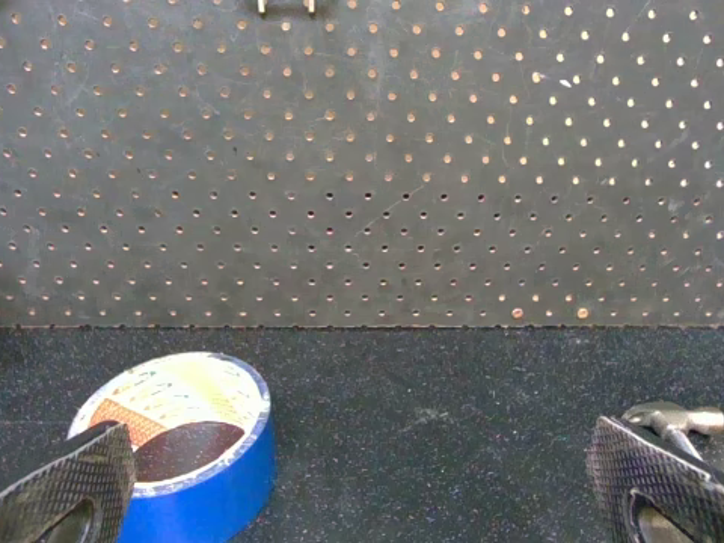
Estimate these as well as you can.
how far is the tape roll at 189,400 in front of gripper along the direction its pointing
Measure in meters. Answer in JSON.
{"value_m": 0.14}
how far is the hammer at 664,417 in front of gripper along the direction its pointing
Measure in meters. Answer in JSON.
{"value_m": 0.14}
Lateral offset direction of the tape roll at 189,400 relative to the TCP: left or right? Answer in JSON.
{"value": "left"}
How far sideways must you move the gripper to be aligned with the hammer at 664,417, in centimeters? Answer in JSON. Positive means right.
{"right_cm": 17}
